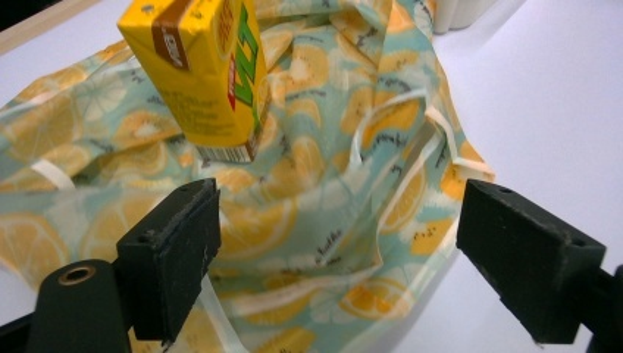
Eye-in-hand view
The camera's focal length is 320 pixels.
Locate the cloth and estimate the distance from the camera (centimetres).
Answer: (323, 221), 12.8 cm
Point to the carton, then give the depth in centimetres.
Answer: (203, 69), 15.0 cm
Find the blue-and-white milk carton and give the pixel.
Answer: No blue-and-white milk carton visible
